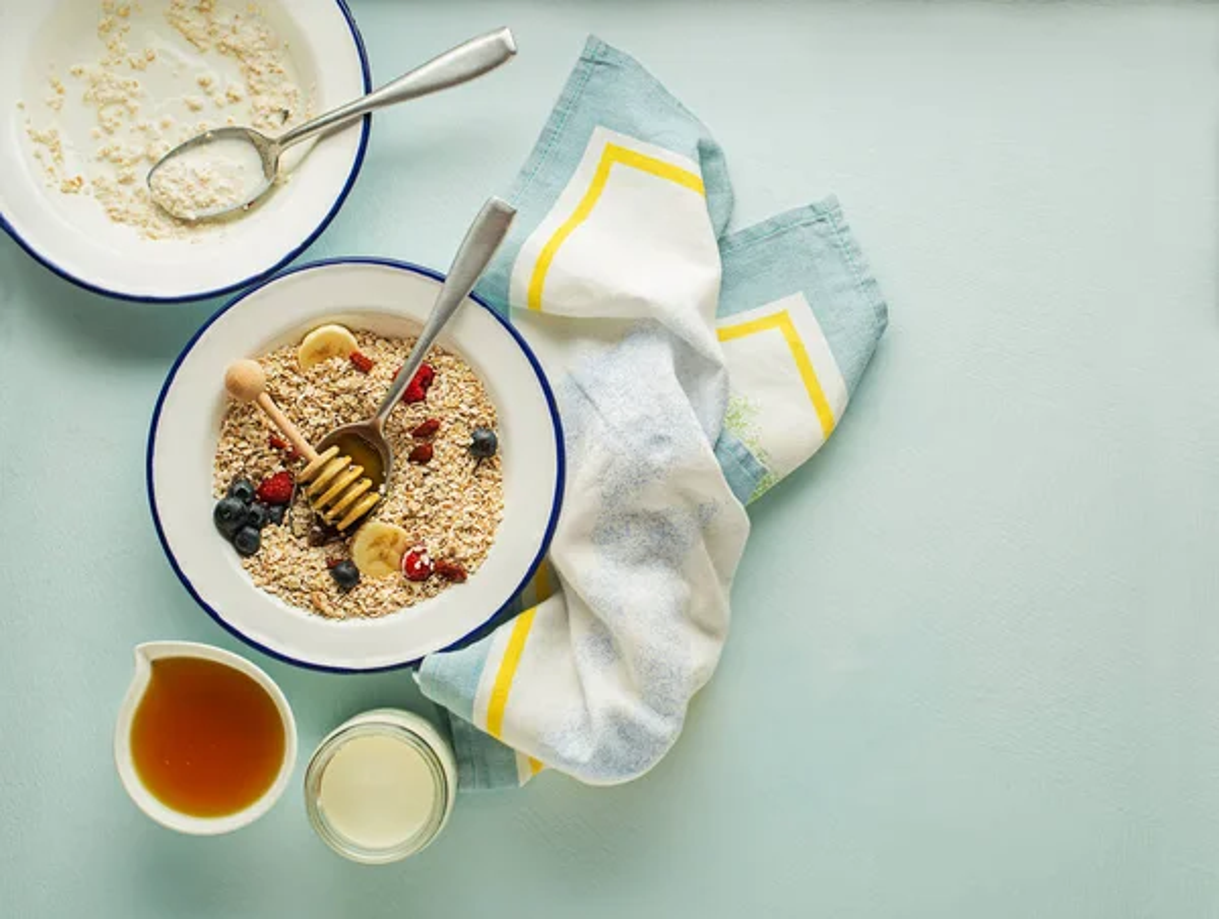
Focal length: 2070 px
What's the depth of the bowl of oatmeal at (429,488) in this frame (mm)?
1095
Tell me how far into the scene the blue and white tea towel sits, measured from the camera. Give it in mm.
1090
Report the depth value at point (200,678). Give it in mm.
1066
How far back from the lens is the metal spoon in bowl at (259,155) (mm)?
1122
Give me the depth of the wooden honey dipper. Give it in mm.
1081
